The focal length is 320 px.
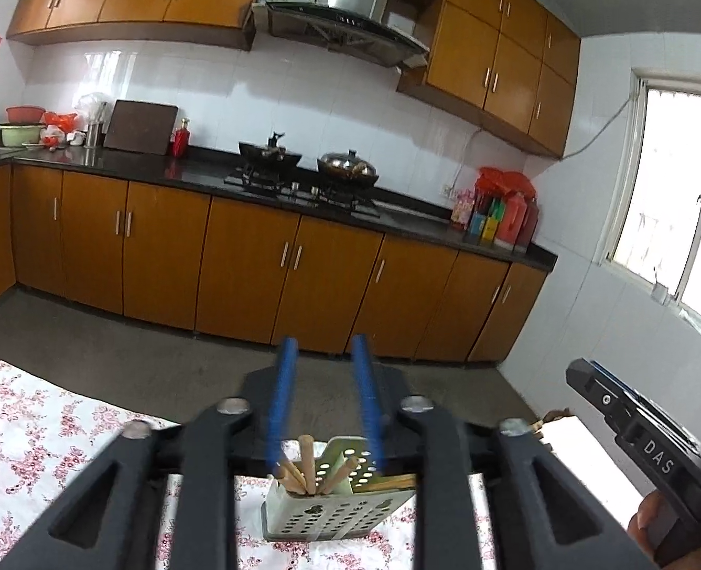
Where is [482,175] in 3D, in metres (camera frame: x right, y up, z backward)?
(0.879, 0.696, -1.914)

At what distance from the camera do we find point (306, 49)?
1429mm

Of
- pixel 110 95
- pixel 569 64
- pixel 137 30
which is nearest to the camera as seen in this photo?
pixel 137 30

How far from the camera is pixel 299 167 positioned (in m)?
1.691

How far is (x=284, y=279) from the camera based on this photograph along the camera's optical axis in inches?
54.62

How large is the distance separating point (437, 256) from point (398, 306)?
0.308 meters

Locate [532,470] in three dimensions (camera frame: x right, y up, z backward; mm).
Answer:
(47, -48, -63)

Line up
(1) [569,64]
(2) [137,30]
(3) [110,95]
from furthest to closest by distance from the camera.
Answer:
(1) [569,64]
(3) [110,95]
(2) [137,30]

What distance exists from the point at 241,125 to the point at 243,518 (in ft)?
5.762

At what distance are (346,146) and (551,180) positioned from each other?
1375 mm

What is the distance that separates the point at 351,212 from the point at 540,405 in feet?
5.238

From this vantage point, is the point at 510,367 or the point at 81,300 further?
the point at 510,367

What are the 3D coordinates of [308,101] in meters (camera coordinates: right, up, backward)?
(-0.220, 1.005, -1.564)

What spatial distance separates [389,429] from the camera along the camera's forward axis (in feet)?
0.270

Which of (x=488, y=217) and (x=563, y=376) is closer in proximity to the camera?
(x=563, y=376)

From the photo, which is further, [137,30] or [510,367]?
[510,367]

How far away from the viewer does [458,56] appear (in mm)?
1283

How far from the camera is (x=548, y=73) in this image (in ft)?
4.588

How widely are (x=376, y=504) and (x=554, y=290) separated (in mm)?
1899

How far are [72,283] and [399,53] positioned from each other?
198.5 cm

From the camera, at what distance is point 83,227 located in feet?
3.439

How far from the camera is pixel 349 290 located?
1.484m

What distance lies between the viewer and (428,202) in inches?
77.76
